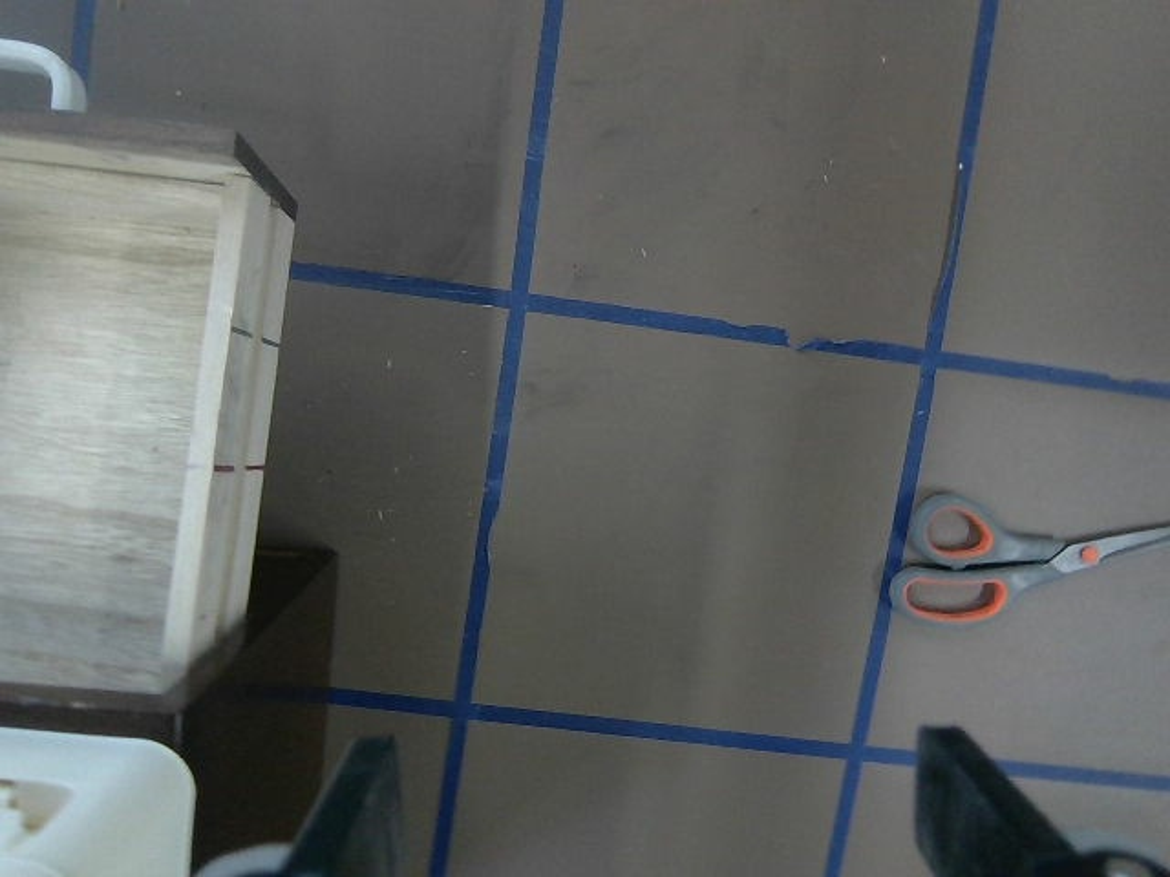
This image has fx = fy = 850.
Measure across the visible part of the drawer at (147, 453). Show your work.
True size ≈ 19.7 cm
Edges: (147, 125), (147, 707)
Size in the image = 707 - 125 = 582 px
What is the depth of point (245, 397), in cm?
33.2
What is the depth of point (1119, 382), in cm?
49.2
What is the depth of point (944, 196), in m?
0.47
